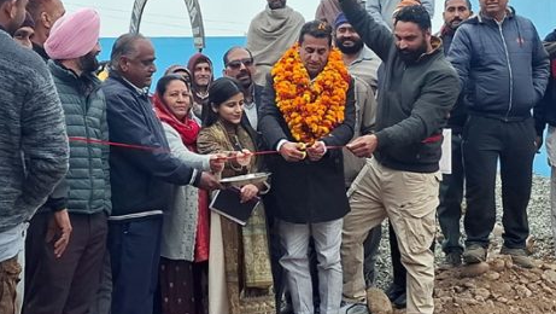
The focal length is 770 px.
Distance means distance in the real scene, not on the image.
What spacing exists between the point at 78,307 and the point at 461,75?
3124 mm

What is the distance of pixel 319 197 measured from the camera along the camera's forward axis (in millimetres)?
4719

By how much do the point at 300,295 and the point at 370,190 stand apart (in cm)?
85

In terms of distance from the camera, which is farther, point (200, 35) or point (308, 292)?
point (200, 35)

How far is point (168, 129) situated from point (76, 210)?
3.23 feet

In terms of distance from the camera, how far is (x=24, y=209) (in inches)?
120

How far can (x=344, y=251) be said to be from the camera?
5172 millimetres

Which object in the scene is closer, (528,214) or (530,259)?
(530,259)

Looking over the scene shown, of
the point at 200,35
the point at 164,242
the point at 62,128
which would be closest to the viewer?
the point at 62,128

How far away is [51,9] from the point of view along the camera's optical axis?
14.0 ft

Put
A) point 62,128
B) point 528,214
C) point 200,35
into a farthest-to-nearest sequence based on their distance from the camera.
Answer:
point 200,35 → point 528,214 → point 62,128

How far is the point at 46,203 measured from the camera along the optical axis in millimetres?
3594

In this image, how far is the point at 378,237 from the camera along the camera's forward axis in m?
5.70

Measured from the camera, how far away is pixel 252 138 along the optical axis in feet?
16.0

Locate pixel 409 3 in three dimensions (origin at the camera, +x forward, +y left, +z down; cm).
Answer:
(582, -99, -116)

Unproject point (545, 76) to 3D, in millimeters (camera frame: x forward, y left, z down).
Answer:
(5665, -1951, -585)

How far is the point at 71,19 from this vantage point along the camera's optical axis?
3863 mm

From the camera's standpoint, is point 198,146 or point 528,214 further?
point 528,214

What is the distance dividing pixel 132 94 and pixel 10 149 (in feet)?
4.43

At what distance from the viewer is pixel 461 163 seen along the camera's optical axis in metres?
5.84

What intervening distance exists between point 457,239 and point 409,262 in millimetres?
1168

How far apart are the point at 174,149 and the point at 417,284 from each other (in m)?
1.73

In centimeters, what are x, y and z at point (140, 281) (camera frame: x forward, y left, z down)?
(423, 75, 68)
